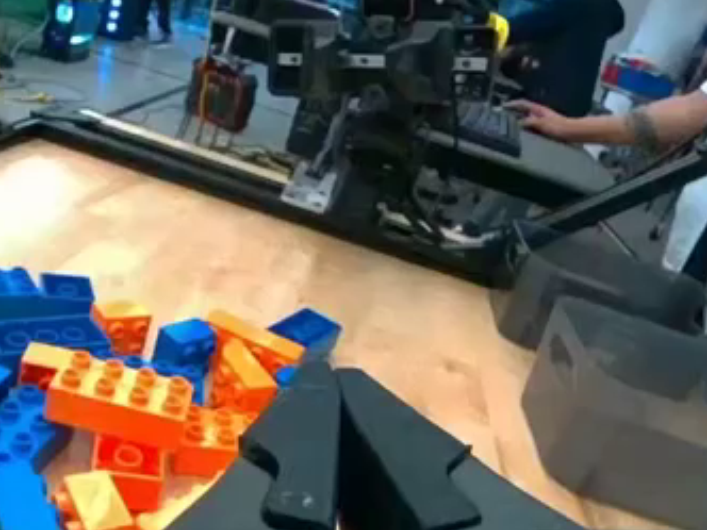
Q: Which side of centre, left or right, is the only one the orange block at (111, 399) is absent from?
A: Right
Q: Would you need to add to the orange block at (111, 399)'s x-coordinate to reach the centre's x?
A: Yes
